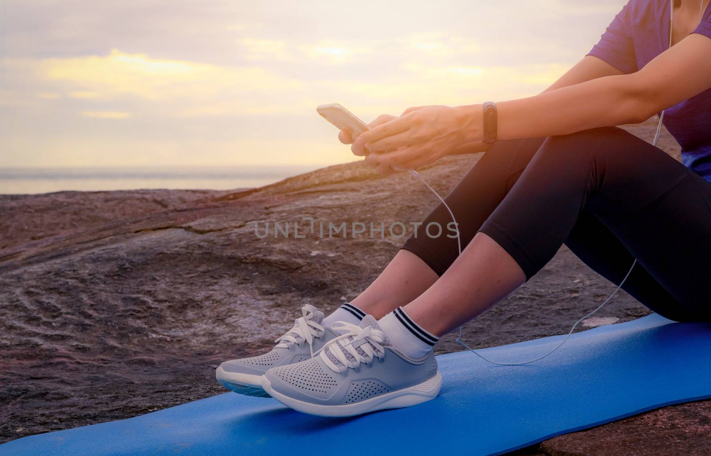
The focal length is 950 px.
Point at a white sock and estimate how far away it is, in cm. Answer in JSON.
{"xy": [407, 334], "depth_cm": 133.0}
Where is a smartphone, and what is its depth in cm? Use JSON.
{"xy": [342, 118], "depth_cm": 143.0}
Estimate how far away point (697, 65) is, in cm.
134.3
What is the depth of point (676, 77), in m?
1.343
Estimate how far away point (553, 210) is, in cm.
130.1
